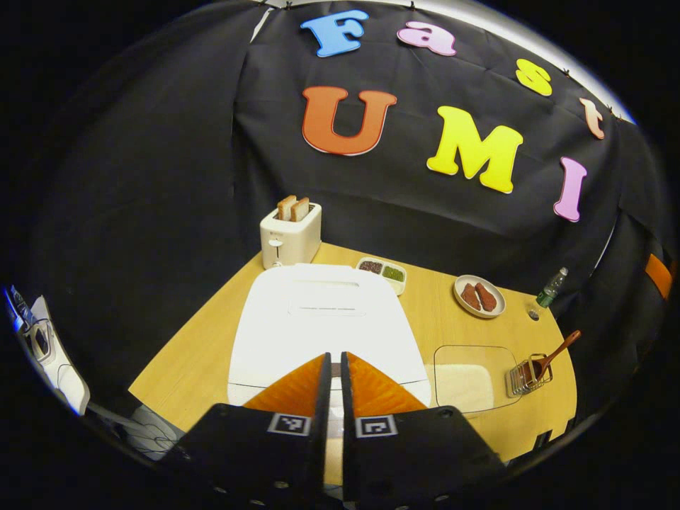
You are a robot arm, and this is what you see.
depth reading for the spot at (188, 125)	0.454 metres.
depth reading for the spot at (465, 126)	0.529 metres.
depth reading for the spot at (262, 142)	0.664 metres.
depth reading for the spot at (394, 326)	0.238 metres.
